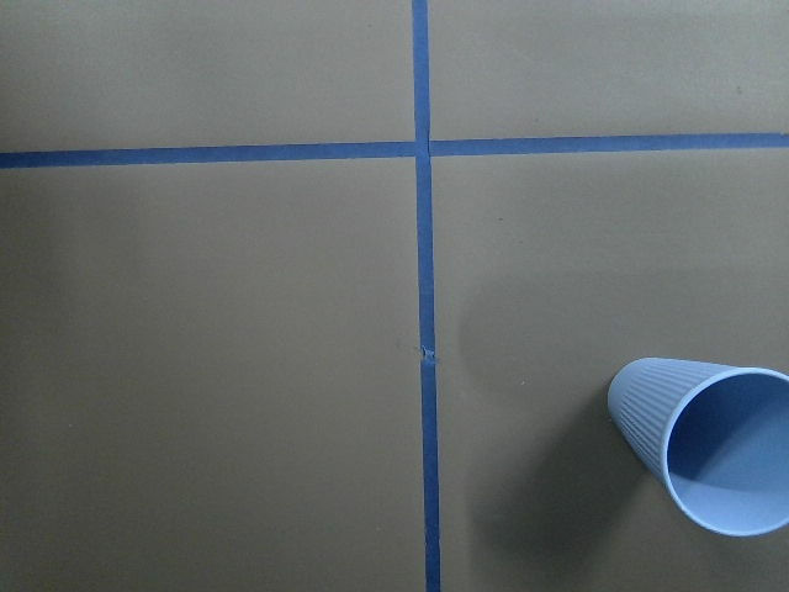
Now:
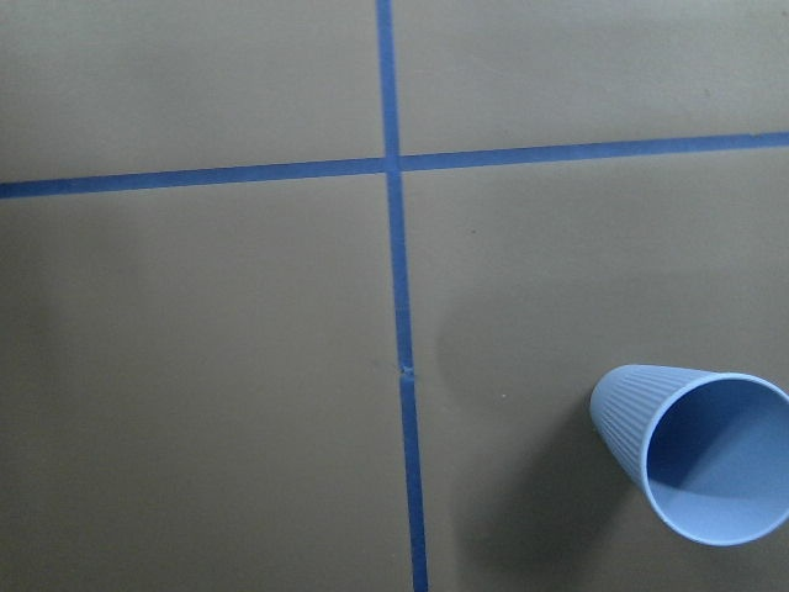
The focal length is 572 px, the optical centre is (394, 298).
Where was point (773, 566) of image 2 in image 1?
[780, 561]
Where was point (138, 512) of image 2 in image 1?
[158, 482]
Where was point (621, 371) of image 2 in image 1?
[642, 364]
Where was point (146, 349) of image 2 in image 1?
[171, 323]
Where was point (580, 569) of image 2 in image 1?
[590, 556]
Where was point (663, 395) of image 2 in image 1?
[686, 387]
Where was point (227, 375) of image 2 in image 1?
[250, 351]
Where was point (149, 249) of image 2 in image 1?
[178, 224]
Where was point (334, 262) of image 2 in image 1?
[361, 243]
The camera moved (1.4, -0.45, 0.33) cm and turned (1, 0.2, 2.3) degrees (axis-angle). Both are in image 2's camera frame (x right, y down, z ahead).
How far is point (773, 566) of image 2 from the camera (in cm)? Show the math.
Match in image 1: (780, 561)
Lens distortion: small
Without the rotation = (780, 561) rotated by (-1, -0.2, -2.3) degrees = (791, 557)
Disparity in x = 791 - 773 = 18 px
Pixels from centre = 791 - 394 = 397 px
Depth = (focal length · move right - pixels from centre · move ahead) / disparity = (572 · 1.4 - 397 · 0.33) / 18 = (800.8 - 131.01) / 18 = 669.79 / 18 = 37.2 cm
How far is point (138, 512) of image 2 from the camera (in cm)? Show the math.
Match in image 1: (158, 482)
Lens distortion: small
Without the rotation = (158, 482) rotated by (-1, -0.2, -2.3) degrees = (162, 503)
Disparity in x = 162 - 138 = 24 px
Pixels from centre = 162 - 394 = -232 px
Depth = (focal length · move right - pixels from centre · move ahead) / disparity = (572 · 1.4 - (-232) · 0.33) / 24 = (800.8 - (-76.56)) / 24 = 877.36 / 24 = 36.6 cm
